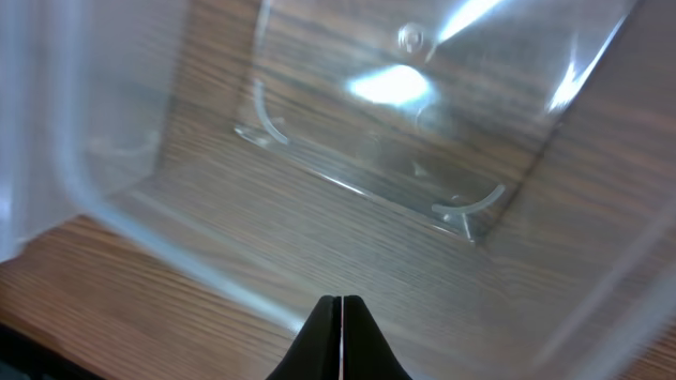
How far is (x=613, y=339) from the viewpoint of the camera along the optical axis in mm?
189

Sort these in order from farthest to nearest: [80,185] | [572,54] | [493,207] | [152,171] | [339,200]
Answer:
1. [80,185]
2. [152,171]
3. [339,200]
4. [493,207]
5. [572,54]

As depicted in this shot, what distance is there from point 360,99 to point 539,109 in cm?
8.8

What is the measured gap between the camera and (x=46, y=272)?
1.025 ft

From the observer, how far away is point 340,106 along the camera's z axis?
19.2cm

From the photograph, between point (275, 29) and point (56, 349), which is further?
point (56, 349)

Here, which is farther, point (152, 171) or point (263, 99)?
point (152, 171)

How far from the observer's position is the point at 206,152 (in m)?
0.225

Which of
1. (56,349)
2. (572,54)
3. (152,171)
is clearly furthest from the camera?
(56,349)

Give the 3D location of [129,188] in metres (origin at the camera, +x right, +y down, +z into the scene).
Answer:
(-0.154, -0.001, 0.253)

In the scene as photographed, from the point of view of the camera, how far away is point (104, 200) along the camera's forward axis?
0.265 m

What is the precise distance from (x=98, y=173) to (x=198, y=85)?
0.118 meters

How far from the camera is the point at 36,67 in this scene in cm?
24.4

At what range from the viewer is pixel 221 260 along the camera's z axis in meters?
0.250

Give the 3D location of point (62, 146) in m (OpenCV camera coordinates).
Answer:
(-0.209, -0.033, 0.260)

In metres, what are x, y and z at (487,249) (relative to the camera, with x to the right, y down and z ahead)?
(0.083, 0.033, 0.193)

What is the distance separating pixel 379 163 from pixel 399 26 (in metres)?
0.071

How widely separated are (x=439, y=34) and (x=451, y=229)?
10.3 centimetres

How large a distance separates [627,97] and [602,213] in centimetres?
5.6

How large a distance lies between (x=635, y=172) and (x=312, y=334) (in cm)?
17.6

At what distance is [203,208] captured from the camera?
9.44 inches

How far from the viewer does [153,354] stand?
0.999 feet

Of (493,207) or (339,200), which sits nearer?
(493,207)
